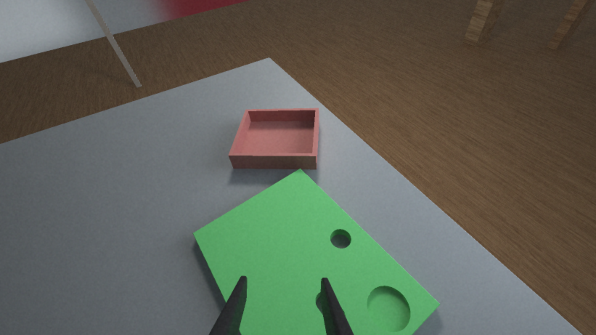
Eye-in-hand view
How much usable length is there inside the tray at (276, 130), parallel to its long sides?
about 106 mm

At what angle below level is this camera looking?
about 48°

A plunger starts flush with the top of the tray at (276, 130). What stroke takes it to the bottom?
about 21 mm

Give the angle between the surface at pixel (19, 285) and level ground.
about 0°

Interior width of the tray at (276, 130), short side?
about 93 mm

